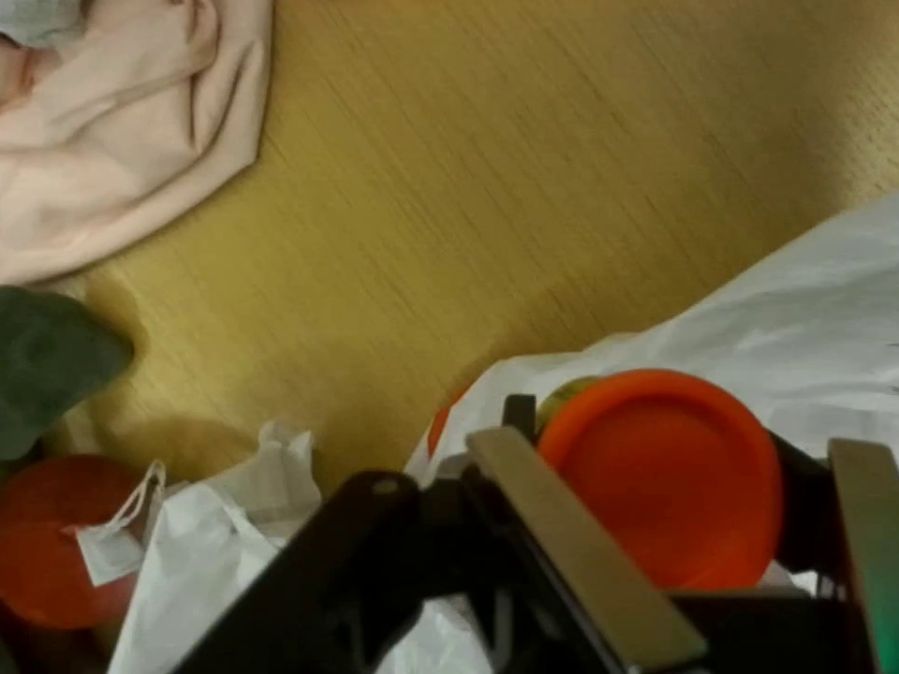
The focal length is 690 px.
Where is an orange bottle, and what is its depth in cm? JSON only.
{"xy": [666, 477], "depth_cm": 12.8}
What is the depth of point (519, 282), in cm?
30.3
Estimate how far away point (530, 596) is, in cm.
9.6
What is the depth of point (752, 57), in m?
0.27
